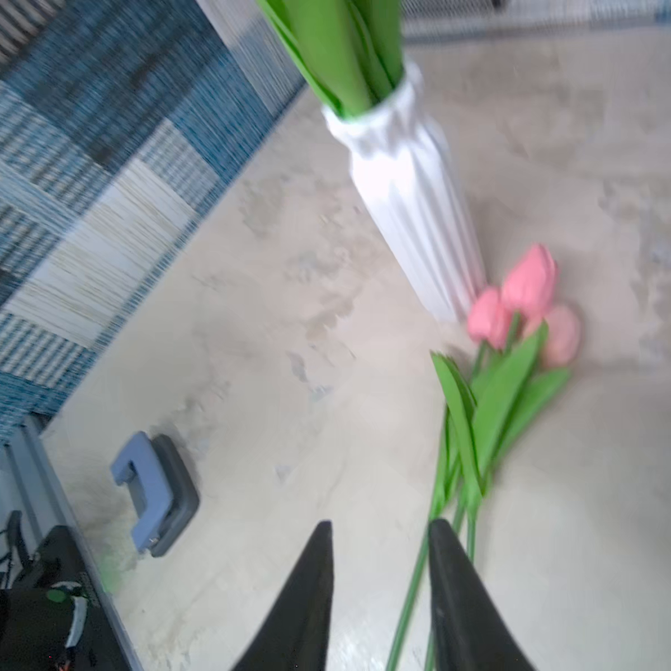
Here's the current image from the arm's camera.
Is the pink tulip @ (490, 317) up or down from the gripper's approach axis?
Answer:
Down.
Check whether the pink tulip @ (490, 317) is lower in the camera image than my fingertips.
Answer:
No.
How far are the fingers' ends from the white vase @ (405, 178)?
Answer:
Around 6.7 inches.
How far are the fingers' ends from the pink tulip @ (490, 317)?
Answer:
Around 8.4 inches.
